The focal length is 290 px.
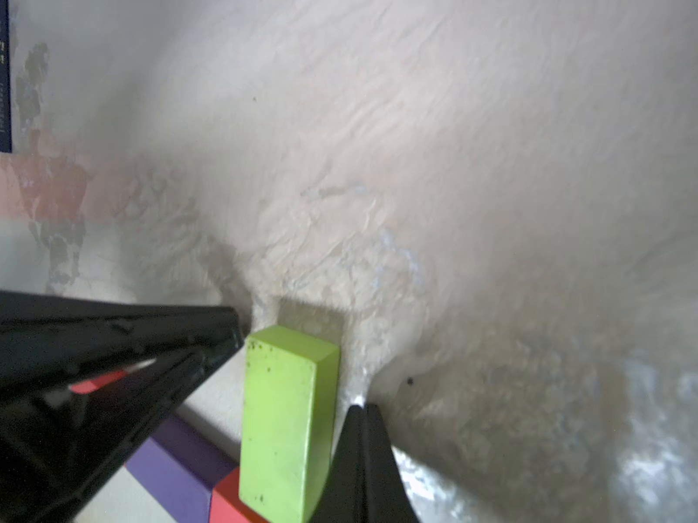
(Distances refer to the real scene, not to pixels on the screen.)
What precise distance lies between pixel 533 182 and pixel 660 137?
0.025m

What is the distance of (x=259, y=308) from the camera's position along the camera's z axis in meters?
0.122

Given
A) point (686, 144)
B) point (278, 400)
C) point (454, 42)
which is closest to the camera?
point (686, 144)

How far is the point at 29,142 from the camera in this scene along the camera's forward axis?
0.220 metres

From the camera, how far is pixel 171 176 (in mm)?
144

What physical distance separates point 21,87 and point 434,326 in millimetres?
319

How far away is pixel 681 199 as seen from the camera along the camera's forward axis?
0.059 meters

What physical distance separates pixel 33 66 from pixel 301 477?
293mm

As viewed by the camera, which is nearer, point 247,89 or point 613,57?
point 613,57

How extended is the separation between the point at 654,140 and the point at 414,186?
0.178 ft

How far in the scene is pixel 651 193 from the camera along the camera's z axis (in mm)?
61

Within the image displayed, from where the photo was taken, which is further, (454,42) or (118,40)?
(118,40)

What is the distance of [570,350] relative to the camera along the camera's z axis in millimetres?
71

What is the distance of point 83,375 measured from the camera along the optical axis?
0.292 ft

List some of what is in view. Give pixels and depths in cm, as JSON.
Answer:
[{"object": "purple block", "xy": [172, 466], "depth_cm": 13.6}]

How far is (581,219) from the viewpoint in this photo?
6.8 centimetres

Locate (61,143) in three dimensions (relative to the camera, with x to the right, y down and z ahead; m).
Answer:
(-0.182, -0.070, 0.197)

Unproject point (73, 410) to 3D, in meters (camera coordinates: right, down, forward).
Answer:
(-0.090, 0.046, 0.102)
